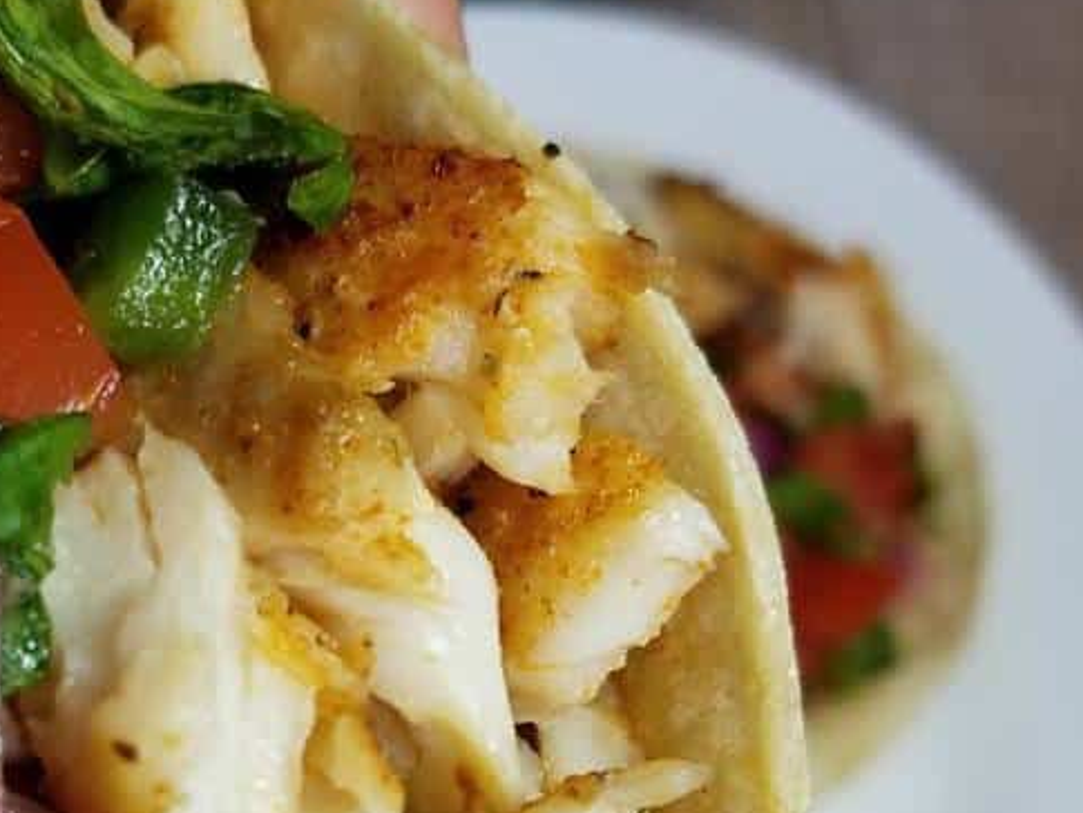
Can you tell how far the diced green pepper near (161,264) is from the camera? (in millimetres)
241 mm
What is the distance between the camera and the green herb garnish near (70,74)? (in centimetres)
24.1 cm
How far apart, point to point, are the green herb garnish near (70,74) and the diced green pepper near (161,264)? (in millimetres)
15 mm
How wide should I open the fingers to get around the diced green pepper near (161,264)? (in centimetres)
1.1 cm
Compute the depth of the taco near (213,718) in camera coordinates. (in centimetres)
22.4 cm
